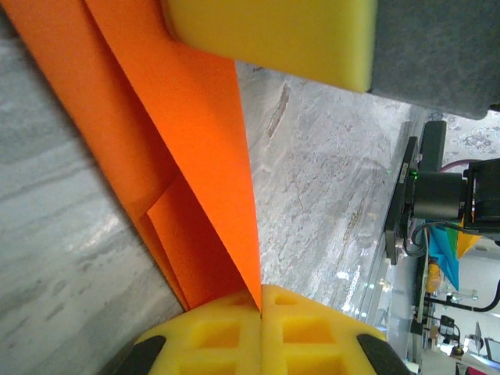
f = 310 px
How should I move, left or right, to get my gripper in line with the orange paper seen at column 153, row 105? left
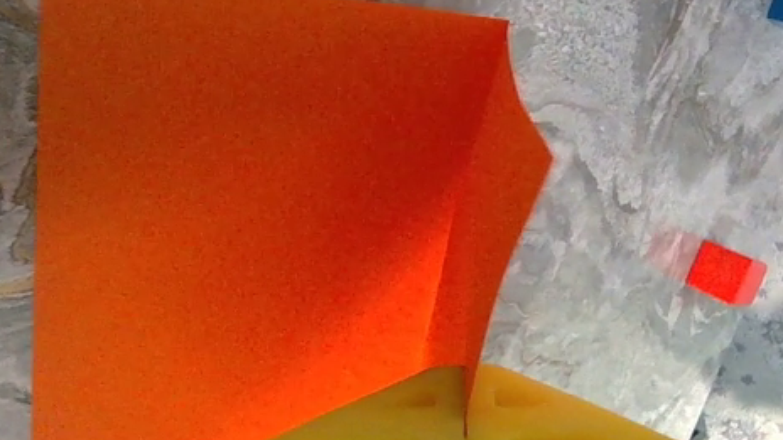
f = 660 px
How should I move, left or right, to get my gripper in line with the orange sheet seen at column 291, row 184? left
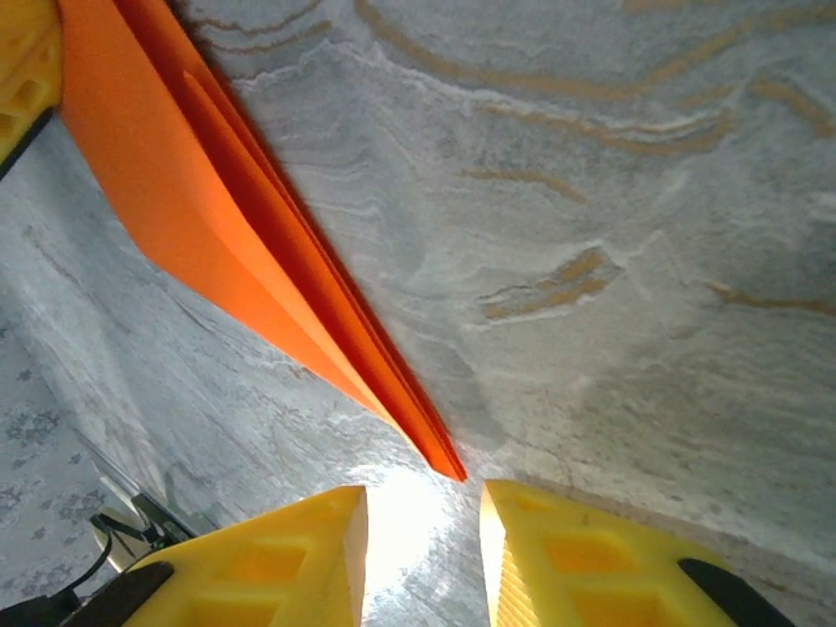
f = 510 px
How should I move, left or right, to get my gripper in line with the orange paper plane seen at column 201, row 199? left
